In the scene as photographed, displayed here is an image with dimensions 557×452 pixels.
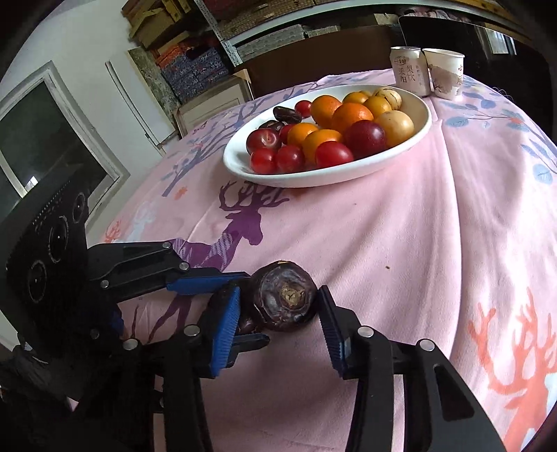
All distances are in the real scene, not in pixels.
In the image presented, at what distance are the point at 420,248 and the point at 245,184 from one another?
0.198m

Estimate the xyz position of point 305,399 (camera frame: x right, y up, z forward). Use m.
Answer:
(0.014, -0.088, 0.092)

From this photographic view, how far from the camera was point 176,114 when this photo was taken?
4.047ft

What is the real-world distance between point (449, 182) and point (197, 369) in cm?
20.9

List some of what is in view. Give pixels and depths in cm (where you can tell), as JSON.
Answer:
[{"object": "white oval plate", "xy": [348, 173], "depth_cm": 15.0}, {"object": "drink can", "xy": [409, 71]}, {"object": "paper cup", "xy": [445, 72]}]

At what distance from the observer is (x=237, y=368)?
0.119m

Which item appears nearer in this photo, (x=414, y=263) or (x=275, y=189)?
(x=414, y=263)

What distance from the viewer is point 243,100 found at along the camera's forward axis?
1.047 m

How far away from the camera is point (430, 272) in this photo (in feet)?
0.347

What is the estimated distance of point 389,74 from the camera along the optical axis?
0.341m

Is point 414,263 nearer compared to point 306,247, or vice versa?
point 414,263

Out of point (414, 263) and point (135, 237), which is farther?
point (135, 237)

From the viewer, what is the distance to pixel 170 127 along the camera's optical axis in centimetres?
130.1

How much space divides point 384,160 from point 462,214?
0.240 ft

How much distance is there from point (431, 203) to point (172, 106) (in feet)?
5.796

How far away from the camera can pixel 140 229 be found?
313mm

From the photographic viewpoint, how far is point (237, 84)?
986 mm

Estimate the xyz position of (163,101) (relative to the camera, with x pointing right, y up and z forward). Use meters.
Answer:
(-0.868, 1.009, 1.185)
